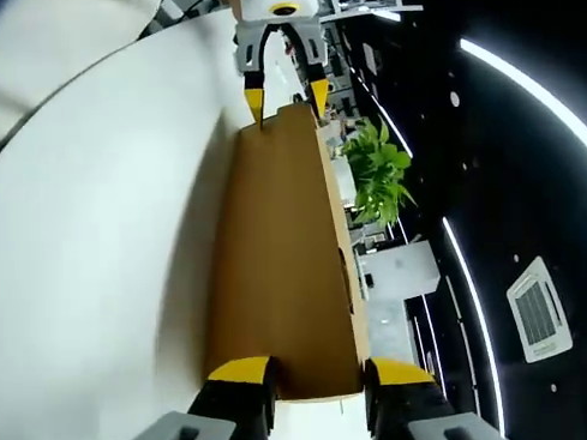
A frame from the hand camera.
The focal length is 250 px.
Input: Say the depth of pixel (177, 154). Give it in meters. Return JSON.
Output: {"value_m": 0.17}
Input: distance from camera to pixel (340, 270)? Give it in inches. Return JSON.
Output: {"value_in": 5}
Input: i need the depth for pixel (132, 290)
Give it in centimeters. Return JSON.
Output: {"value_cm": 10}
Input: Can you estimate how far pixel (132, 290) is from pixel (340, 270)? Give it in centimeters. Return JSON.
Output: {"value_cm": 11}
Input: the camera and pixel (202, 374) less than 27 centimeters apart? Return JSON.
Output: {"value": true}
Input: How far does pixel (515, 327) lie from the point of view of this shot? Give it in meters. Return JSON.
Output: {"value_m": 1.96}
